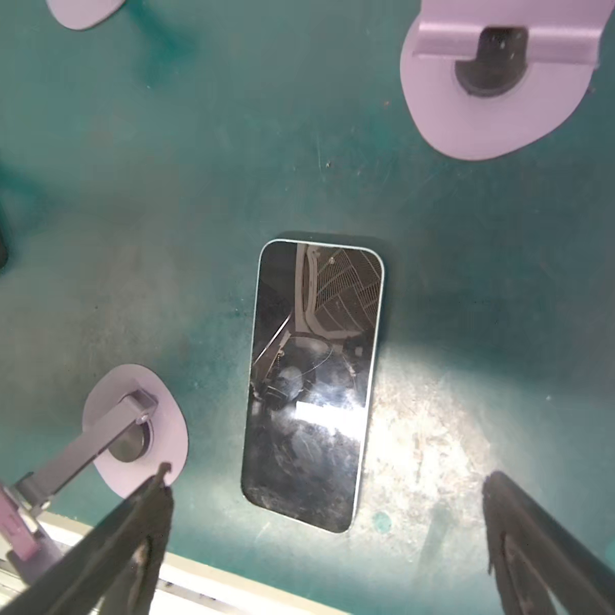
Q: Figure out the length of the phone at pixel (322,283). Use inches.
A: roughly 5.8 inches
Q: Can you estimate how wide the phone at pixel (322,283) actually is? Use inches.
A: roughly 2.8 inches
